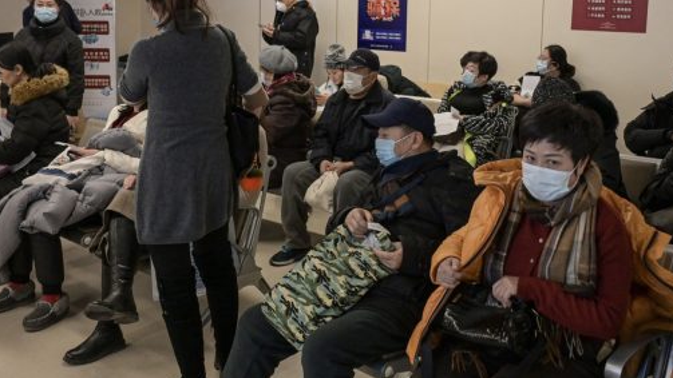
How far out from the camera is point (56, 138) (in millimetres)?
4535

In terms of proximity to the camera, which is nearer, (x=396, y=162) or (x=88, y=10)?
(x=396, y=162)

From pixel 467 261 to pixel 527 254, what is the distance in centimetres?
17

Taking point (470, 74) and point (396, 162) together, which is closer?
point (396, 162)

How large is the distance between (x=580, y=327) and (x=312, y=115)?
135 inches

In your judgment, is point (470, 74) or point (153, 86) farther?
point (470, 74)

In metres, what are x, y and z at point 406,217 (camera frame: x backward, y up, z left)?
(-2.75, -0.09, -0.22)

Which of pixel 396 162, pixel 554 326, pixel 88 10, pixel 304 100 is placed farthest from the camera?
pixel 88 10

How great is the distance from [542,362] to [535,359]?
0.16ft

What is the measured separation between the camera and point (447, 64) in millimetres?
7778

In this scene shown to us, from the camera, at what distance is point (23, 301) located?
4.37m

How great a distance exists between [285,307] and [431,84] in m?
5.46

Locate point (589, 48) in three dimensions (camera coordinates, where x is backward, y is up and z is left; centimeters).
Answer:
(-677, 109, -196)

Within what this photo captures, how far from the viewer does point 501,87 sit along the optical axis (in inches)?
227

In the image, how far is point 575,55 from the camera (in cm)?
686

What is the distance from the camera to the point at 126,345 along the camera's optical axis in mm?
3887

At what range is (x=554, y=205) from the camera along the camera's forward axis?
94.0 inches

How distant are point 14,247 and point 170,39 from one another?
69.9 inches

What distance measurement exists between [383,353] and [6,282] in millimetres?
2481

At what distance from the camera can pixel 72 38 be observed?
6.06 metres

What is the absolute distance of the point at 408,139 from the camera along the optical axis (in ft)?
9.24

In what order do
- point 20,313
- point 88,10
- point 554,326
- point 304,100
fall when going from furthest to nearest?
point 88,10, point 304,100, point 20,313, point 554,326

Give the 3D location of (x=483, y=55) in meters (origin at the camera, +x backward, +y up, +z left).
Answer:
(-5.82, 0.89, -0.98)
